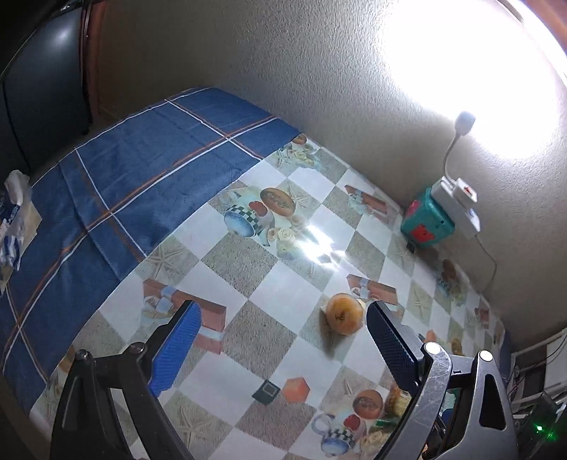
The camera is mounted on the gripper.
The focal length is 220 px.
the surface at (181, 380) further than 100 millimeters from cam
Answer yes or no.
Yes.
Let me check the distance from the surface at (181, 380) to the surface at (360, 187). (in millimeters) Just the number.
396
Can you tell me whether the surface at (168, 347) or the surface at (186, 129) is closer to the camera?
surface at (168, 347)
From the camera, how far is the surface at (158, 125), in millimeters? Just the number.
298
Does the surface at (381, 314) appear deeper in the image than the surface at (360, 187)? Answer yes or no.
No.
